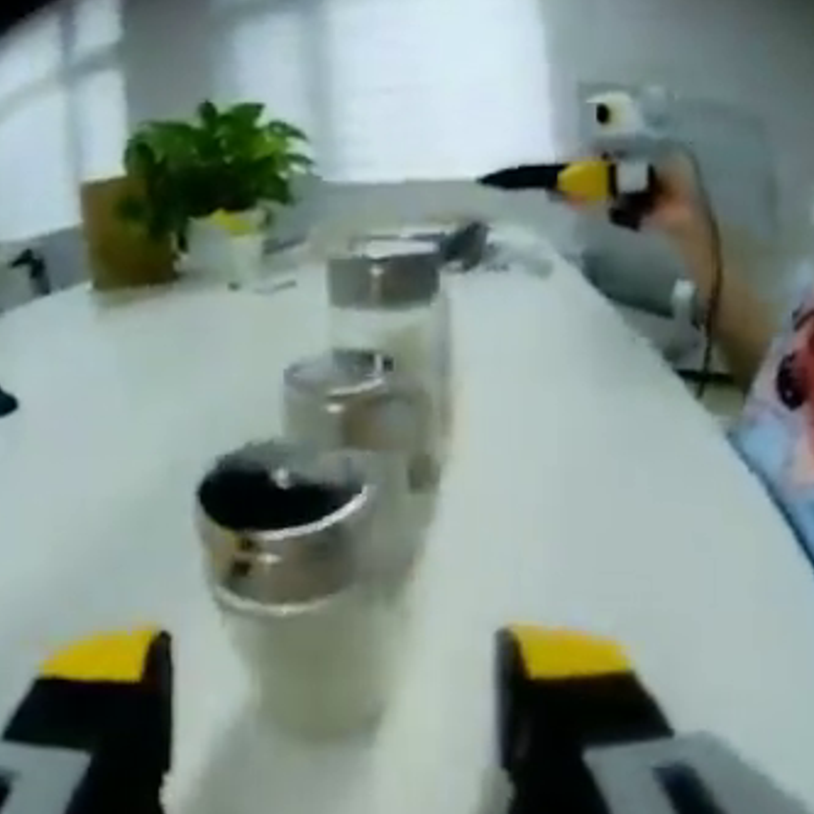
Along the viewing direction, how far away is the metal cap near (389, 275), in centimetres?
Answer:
22.7 cm.
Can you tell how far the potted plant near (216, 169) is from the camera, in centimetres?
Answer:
87.8 cm.
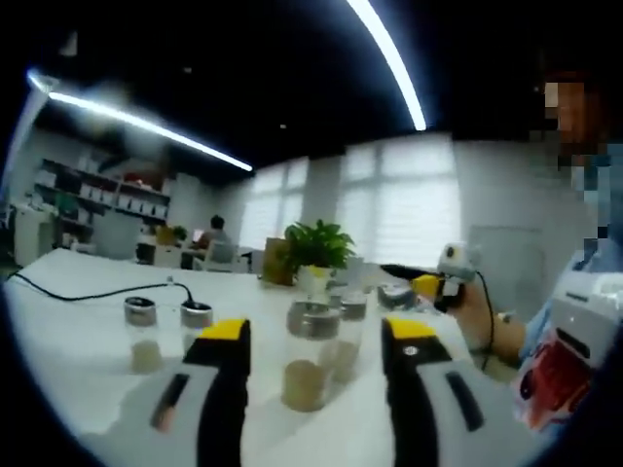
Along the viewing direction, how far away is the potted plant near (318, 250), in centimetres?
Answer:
99.9 cm.
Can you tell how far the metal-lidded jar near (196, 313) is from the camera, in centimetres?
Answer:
19.9 cm.
